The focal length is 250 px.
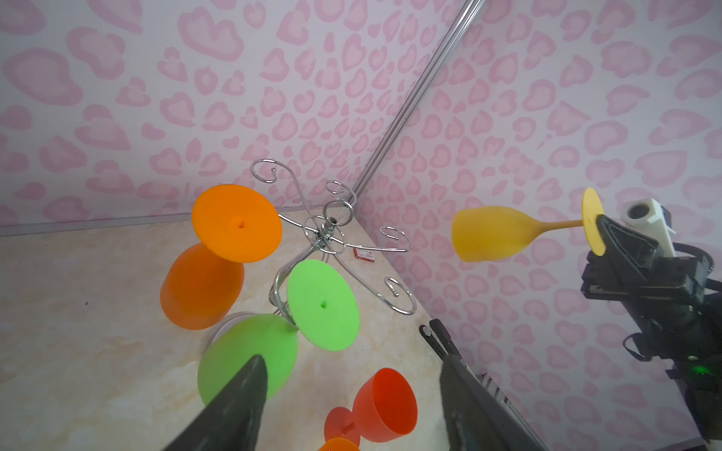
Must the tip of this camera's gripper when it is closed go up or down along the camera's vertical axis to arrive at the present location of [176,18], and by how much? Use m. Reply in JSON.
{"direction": "up", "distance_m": 0.349}

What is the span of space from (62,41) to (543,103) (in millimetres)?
929

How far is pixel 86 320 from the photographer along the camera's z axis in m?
0.386

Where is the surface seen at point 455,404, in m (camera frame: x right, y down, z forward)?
(0.034, 0.054, 0.081)

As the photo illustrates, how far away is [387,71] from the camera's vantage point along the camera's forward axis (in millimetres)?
710

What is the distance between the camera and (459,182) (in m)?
0.794

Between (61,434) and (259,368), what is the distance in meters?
0.431

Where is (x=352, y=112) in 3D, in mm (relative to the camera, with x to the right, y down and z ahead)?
(2, -309, 737)

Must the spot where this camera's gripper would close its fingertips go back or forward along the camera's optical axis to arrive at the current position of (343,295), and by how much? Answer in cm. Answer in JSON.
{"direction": "forward", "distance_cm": 13.6}

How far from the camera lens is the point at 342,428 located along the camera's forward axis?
46.5cm

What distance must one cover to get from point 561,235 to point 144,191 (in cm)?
98.6

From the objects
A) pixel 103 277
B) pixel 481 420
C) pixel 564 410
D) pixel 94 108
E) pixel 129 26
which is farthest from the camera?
pixel 564 410

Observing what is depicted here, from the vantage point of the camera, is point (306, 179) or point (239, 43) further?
point (306, 179)

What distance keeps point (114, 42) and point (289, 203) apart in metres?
0.533

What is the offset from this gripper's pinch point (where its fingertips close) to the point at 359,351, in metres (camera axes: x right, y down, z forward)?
(0.020, 0.227, 0.504)

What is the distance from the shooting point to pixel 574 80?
0.603 metres

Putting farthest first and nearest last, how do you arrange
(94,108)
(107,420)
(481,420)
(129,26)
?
(94,108), (129,26), (107,420), (481,420)

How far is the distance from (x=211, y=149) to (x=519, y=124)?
779mm

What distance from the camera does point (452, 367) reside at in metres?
0.084

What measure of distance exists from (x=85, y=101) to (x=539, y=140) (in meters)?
0.939

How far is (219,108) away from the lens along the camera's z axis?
0.511 meters

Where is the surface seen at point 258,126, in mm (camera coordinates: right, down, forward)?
(-216, -218, 591)

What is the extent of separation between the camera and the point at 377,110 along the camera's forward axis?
79.4cm

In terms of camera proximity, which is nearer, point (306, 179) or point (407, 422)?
point (407, 422)

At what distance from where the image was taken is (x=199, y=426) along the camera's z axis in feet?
0.206

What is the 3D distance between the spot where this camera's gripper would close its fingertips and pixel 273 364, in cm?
16.7

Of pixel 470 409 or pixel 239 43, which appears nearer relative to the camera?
pixel 470 409
